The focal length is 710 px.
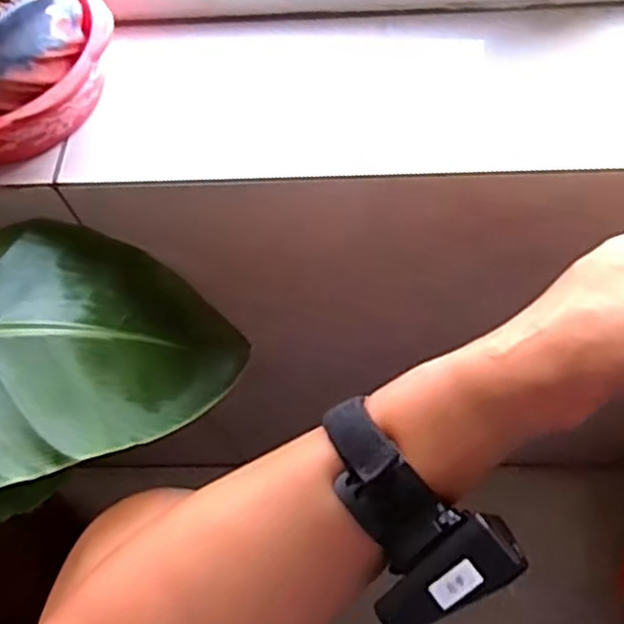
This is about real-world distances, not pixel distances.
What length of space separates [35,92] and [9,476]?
8.49 inches

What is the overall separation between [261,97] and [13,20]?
0.526ft

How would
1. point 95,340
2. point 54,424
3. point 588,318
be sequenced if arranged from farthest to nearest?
point 95,340
point 54,424
point 588,318

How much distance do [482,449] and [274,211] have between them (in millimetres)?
255

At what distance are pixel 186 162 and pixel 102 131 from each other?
57 millimetres

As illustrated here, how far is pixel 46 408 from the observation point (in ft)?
1.381

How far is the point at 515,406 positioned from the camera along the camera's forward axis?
1.076 ft

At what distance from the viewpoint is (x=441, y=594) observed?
33.3 cm

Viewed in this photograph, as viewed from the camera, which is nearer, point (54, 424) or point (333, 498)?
point (333, 498)

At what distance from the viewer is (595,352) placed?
1.032 feet

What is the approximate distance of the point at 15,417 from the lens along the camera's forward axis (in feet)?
1.337

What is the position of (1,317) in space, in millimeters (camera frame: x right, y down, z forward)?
(-181, 2, 429)

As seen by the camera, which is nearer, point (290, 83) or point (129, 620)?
point (129, 620)

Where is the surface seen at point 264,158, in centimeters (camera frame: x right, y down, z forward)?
(-3.3, -10.8, 49.4)

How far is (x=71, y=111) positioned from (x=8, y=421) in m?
0.191

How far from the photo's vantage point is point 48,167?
1.495 ft

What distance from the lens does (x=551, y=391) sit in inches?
12.70

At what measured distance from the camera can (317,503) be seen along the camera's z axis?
0.338 m

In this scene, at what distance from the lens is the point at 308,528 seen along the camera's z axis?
0.338m

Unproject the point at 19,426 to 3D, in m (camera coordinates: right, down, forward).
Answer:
(-0.160, 0.061, 0.406)

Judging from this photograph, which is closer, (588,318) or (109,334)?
(588,318)

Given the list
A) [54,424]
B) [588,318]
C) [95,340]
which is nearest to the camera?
[588,318]

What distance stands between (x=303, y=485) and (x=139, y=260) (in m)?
0.229
